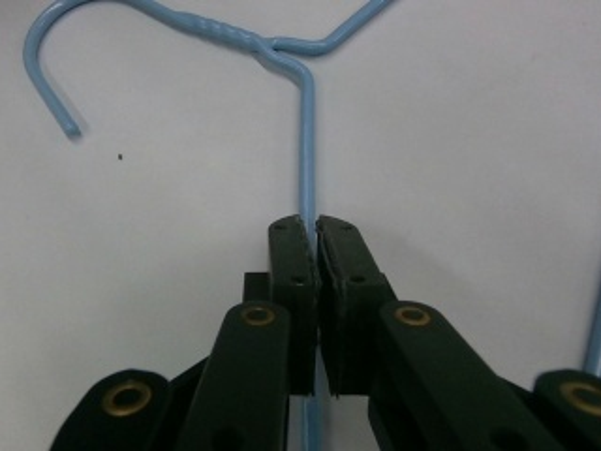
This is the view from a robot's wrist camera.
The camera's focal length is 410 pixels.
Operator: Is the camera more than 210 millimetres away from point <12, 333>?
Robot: No.
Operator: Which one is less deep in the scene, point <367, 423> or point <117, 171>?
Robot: Should be point <367, 423>.
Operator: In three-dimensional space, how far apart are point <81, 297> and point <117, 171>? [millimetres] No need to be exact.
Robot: 39 millimetres
